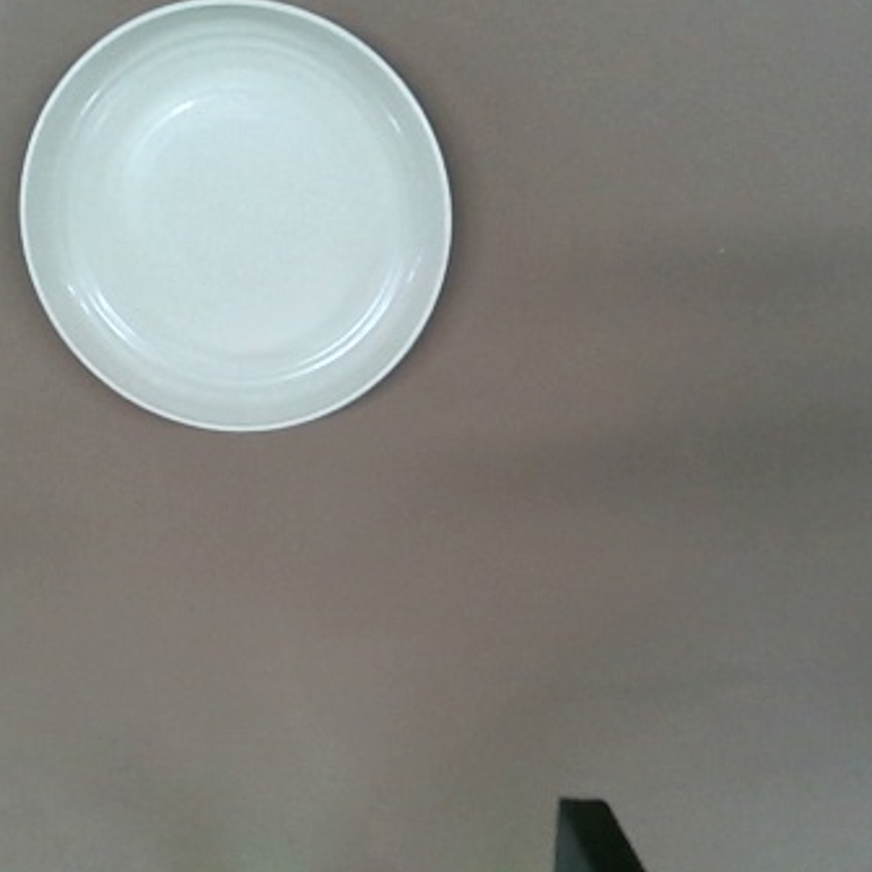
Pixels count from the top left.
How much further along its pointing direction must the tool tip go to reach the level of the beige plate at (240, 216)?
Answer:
Around 33.7 cm to go.
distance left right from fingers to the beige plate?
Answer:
3.2 cm left.
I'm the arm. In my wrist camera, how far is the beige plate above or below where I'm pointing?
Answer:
Offset is 13.7 cm up.
